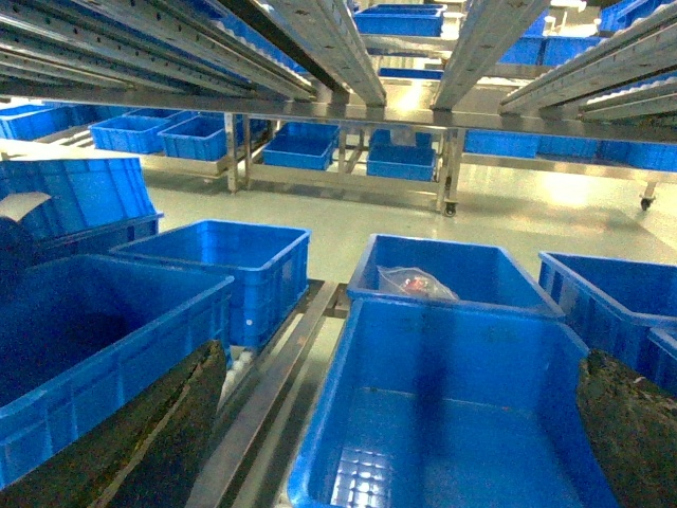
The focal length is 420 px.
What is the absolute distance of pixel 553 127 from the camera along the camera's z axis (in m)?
0.897

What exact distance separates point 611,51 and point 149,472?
551 mm

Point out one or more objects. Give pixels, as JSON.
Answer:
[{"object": "clear bag", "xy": [415, 283]}]

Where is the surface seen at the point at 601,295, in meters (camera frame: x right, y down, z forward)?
(0.440, 0.058, 0.731)

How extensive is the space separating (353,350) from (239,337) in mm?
286

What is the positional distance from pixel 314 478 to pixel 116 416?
322 millimetres

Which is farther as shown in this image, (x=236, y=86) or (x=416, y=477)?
(x=236, y=86)

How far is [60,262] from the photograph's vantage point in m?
0.747

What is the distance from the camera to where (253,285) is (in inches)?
30.96

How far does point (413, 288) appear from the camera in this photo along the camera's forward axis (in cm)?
89.7

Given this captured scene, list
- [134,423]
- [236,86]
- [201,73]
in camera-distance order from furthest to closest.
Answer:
1. [236,86]
2. [201,73]
3. [134,423]

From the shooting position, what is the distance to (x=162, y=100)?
3.402 feet

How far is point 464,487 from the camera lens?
544 millimetres

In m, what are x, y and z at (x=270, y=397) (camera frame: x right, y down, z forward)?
(-0.124, 0.217, 0.680)

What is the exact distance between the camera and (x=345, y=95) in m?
0.973

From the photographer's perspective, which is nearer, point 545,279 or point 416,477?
point 416,477

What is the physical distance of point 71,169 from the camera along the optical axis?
94.3 cm

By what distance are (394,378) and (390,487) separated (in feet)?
0.641
